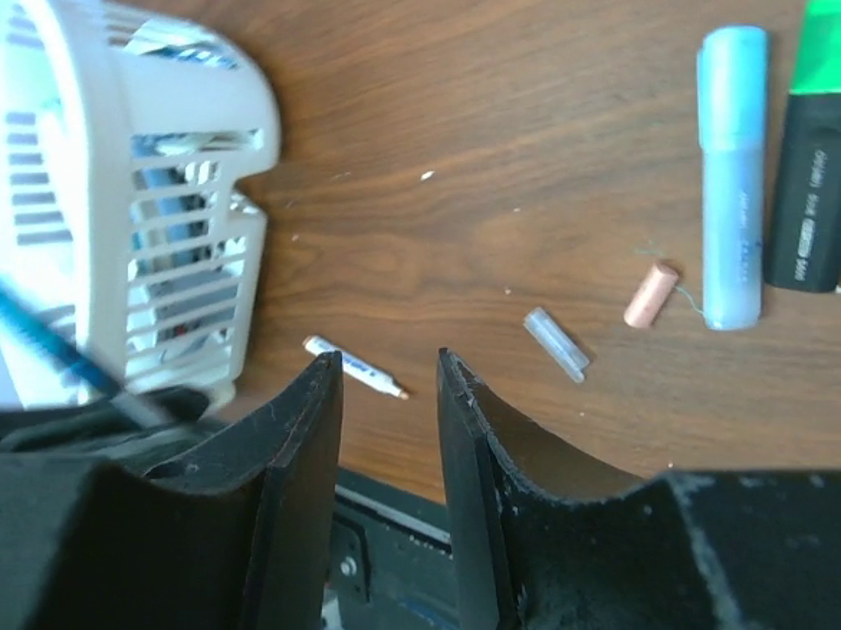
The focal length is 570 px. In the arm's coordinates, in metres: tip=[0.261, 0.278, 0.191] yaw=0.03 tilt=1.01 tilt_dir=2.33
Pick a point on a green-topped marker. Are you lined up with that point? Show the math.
Green-topped marker: pixel (812, 187)
Spot straight below the gripper: (648, 288)
Error right in the image ≈ 0.059 m
Error up in the image ≈ 0.046 m
Image right, in the arm's axes = (cos(yaw), sin(yaw)) = (cos(0.03), sin(0.03)) = (1.000, 0.030)
Image up, in the arm's axes = (-sin(yaw), cos(yaw)) = (-0.030, 1.000)
Move = error right * image right + error up * image up = 0.059 * (1.000, 0.030) + 0.046 * (-0.030, 1.000) = (0.058, 0.048) m
Target = tip + move = (0.261, 0.278) + (0.058, 0.048) = (0.319, 0.326) m
Distance to move = sqrt(0.058^2 + 0.048^2) = 0.075 m
Lined up (within 0.02 m)? 0.075 >= 0.02, so no
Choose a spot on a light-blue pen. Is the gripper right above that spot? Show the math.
Light-blue pen: pixel (733, 174)
Spot straight below the gripper: (648, 288)
Error right in the image ≈ 0.035 m
Error up in the image ≈ 0.051 m
Image right, in the arm's axes = (cos(yaw), sin(yaw)) = (cos(0.03), sin(0.03)) = (1.000, 0.030)
Image up, in the arm's axes = (-sin(yaw), cos(yaw)) = (-0.030, 1.000)
Move = error right * image right + error up * image up = 0.035 * (1.000, 0.030) + 0.051 * (-0.030, 1.000) = (0.033, 0.052) m
Target = tip + move = (0.261, 0.278) + (0.033, 0.052) = (0.294, 0.330) m
Distance to move = sqrt(0.033^2 + 0.052^2) = 0.062 m
Lined up (within 0.02 m)? 0.062 >= 0.02, so no
